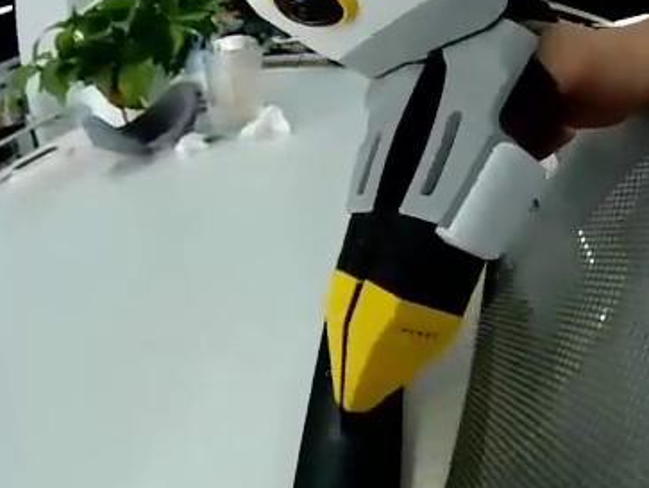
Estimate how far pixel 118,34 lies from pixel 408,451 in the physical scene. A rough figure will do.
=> 59cm
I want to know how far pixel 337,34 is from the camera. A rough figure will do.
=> 12cm
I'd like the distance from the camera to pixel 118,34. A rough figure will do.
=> 42cm
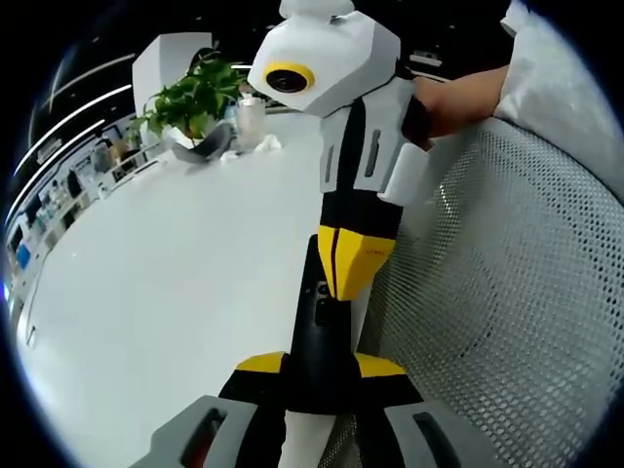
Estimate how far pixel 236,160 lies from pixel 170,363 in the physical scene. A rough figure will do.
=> 45cm
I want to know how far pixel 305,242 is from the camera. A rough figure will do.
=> 21cm
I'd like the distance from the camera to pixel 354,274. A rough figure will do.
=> 11cm
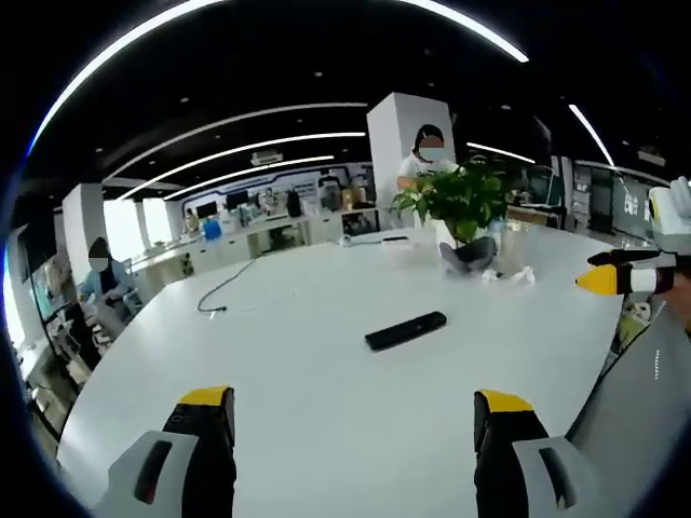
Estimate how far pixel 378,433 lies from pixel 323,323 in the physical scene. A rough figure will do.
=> 27cm
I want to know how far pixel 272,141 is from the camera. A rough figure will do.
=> 395cm
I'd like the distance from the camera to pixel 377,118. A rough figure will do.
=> 291cm
